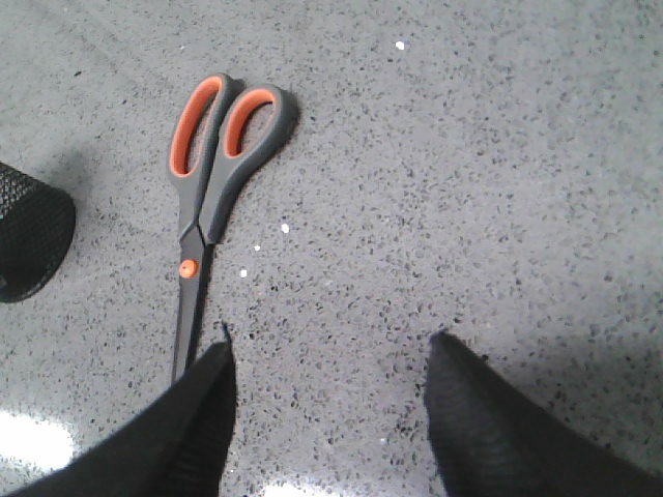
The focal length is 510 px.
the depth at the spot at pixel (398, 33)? 10.6 in
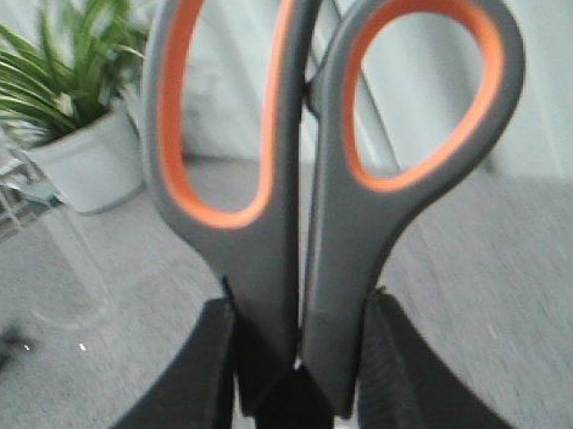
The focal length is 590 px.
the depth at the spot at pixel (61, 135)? 37.8 in
